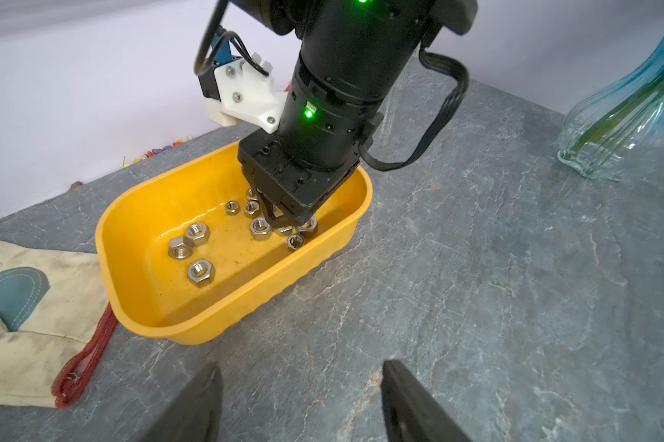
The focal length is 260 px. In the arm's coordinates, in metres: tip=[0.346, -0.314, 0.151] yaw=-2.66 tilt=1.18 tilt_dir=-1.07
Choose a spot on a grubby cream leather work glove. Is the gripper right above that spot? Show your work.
Grubby cream leather work glove: pixel (17, 303)
Where the gripper would land: (304, 421)
Gap right in the picture ≈ -0.282 m
Gap up in the picture ≈ 0.089 m
Picture right, in the arm's axes = (cos(yaw), sin(yaw)) = (cos(-2.66), sin(-2.66)) = (-0.886, -0.463)
Picture up, in the arm's axes = (-sin(yaw), cos(yaw)) = (0.463, -0.886)
Move = gap right × picture right + gap up × picture up = -0.282 × (-0.886, -0.463) + 0.089 × (0.463, -0.886) = (0.291, 0.052) m
Goal = tip + move = (0.346, -0.314) + (0.291, 0.052) = (0.637, -0.262) m
Distance to move = √(0.291² + 0.052²) = 0.296 m
Lined up (within 0.02 m)? 0.296 ≥ 0.02, so no
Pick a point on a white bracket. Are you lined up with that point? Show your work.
White bracket: pixel (250, 101)
Where the gripper would land: (304, 421)
Gap right in the picture ≈ -0.032 m
Gap up in the picture ≈ 0.152 m
Picture right, in the arm's axes = (cos(yaw), sin(yaw)) = (cos(-2.66), sin(-2.66)) = (-0.886, -0.463)
Picture up, in the arm's axes = (-sin(yaw), cos(yaw)) = (0.463, -0.886)
Move = gap right × picture right + gap up × picture up = -0.032 × (-0.886, -0.463) + 0.152 × (0.463, -0.886) = (0.099, -0.120) m
Goal = tip + move = (0.346, -0.314) + (0.099, -0.120) = (0.445, -0.434) m
Distance to move = √(0.099² + (-0.120)²) = 0.156 m
Lined up (within 0.02 m)? 0.156 ≥ 0.02, so no
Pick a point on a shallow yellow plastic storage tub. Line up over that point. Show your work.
Shallow yellow plastic storage tub: pixel (160, 306)
Where the gripper would land: (304, 421)
Gap right in the picture ≈ -0.141 m
Gap up in the picture ≈ 0.087 m
Picture right, in the arm's axes = (cos(yaw), sin(yaw)) = (cos(-2.66), sin(-2.66)) = (-0.886, -0.463)
Picture up, in the arm's axes = (-sin(yaw), cos(yaw)) = (0.463, -0.886)
Move = gap right × picture right + gap up × picture up = -0.141 × (-0.886, -0.463) + 0.087 × (0.463, -0.886) = (0.165, -0.012) m
Goal = tip + move = (0.346, -0.314) + (0.165, -0.012) = (0.511, -0.326) m
Distance to move = √(0.165² + (-0.012)²) = 0.165 m
Lined up before moving (within 0.02 m)? 0.165 ≥ 0.02, so no
